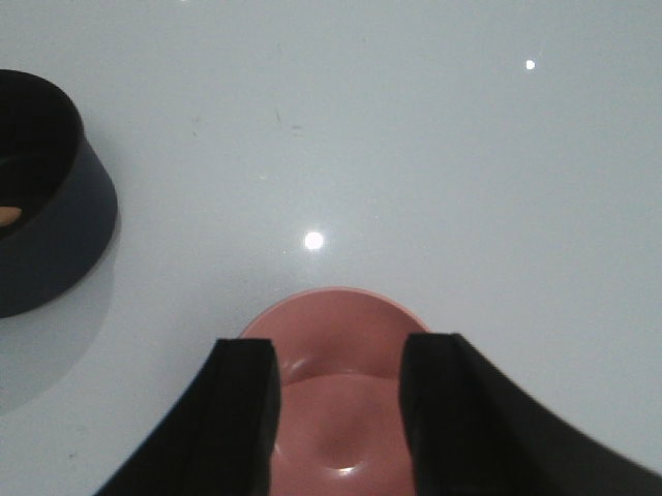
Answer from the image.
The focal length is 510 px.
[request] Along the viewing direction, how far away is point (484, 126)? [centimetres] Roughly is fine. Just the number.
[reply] 47
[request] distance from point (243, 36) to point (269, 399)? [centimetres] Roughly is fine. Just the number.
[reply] 51
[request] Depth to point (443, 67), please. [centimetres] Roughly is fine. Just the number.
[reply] 51
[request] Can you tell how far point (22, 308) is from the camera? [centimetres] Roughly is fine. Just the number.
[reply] 36
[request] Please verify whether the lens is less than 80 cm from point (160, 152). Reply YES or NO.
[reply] YES
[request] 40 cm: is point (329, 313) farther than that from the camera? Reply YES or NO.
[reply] NO
